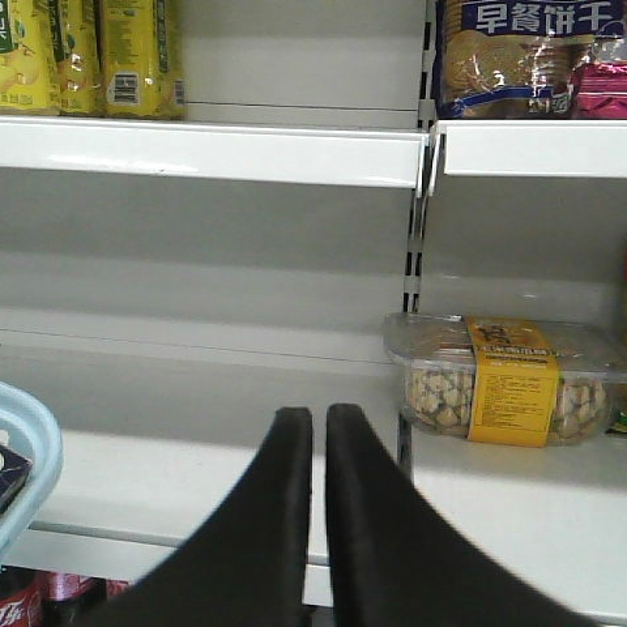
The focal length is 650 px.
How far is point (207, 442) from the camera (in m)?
0.63
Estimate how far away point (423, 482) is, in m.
0.57
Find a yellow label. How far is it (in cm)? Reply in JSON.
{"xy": [515, 395], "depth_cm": 60.3}
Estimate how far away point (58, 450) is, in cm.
38.1
